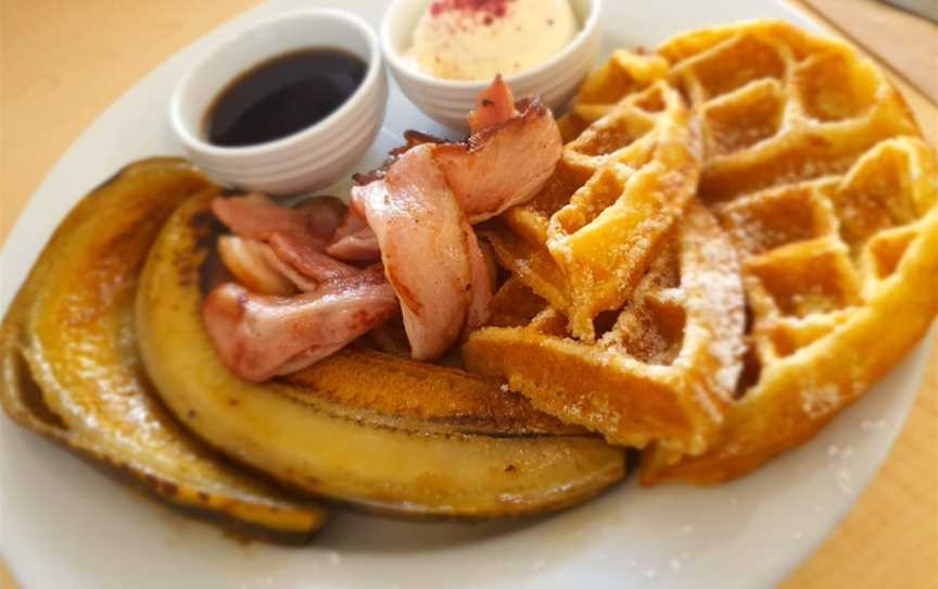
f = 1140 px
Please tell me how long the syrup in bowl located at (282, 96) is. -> 6 centimetres
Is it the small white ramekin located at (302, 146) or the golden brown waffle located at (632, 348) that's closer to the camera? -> The golden brown waffle
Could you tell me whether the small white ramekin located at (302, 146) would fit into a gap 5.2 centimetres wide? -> No
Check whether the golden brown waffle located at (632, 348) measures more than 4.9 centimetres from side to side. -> Yes
